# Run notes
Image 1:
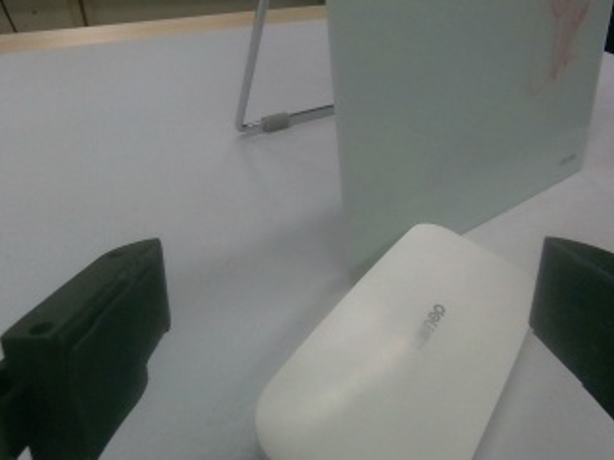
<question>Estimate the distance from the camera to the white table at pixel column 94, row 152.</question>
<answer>25.8 cm</answer>
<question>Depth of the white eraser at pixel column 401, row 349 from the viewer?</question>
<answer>14.5 cm</answer>
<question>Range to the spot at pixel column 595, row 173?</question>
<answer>29.5 cm</answer>
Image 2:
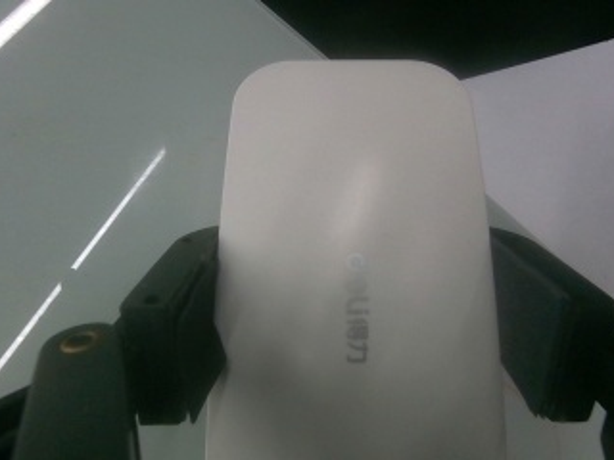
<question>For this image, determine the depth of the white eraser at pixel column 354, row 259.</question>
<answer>8.7 cm</answer>
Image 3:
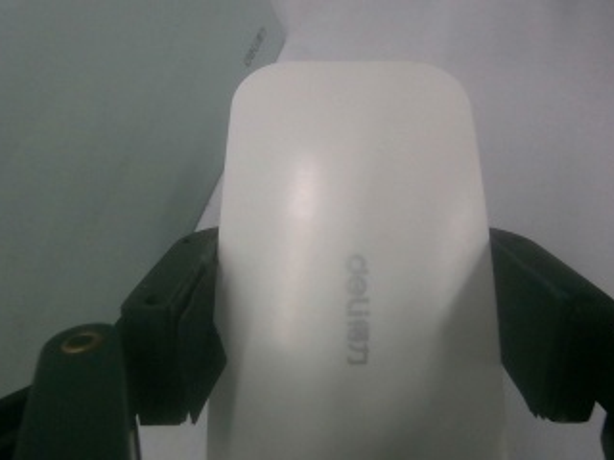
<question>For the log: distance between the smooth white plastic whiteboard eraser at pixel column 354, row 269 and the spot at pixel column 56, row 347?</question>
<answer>5.2 cm</answer>
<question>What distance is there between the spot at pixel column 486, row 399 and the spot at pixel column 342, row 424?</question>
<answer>2.8 cm</answer>
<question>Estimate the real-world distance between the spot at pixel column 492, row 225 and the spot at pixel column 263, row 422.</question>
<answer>12.0 cm</answer>
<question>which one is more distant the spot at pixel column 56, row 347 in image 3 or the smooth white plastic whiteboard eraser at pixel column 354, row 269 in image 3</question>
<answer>The smooth white plastic whiteboard eraser at pixel column 354, row 269 in image 3</answer>
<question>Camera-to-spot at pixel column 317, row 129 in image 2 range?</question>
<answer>9.8 cm</answer>
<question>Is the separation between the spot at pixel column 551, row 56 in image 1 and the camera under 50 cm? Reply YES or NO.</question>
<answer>YES</answer>
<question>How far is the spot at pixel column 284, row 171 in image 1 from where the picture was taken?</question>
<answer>26.5 cm</answer>
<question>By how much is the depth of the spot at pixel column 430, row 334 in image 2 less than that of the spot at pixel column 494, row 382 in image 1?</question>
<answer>5.7 cm</answer>
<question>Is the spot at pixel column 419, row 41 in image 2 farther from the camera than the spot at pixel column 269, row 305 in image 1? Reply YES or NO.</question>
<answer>YES</answer>
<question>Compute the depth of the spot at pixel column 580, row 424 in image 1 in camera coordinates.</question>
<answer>16.2 cm</answer>
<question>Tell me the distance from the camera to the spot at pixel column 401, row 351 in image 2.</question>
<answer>8.2 cm</answer>
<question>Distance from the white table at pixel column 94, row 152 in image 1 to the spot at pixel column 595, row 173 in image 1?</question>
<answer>34.1 cm</answer>
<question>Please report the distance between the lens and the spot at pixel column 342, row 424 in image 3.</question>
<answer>7.6 cm</answer>
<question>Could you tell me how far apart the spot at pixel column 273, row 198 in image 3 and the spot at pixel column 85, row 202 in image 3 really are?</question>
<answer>6.7 cm</answer>
